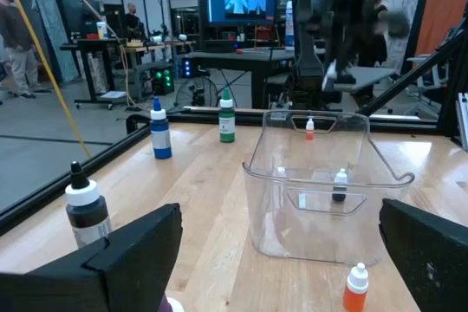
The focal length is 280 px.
- From the camera's view, which way should the gripper move to get away from the orange bottle @ 355,293: left or right?
- Left
- If the gripper moved right, as seen from its wrist camera, would that carry it toward the orange bottle @ 355,293?
- Yes
